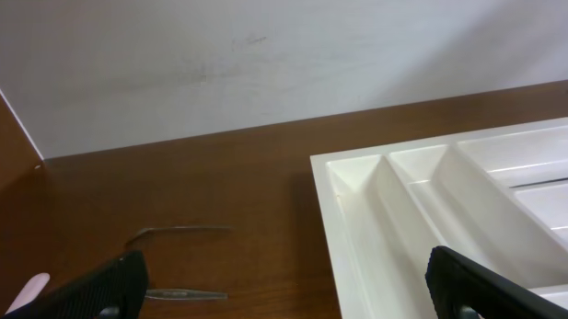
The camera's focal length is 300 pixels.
* **the point at (314, 142) or the point at (266, 237) in front:** The point at (266, 237)
* **camera range to the point at (70, 119):** 60.3 cm
* **estimated depth of the point at (562, 74):** 57.8 cm
* **nearest to cam (the point at (371, 199)|the point at (353, 17)):** The point at (371, 199)
* **the point at (227, 288) depth estimate:** 29.3 cm
* **Euclidean distance the point at (266, 237) to the point at (562, 74):** 67.0 cm
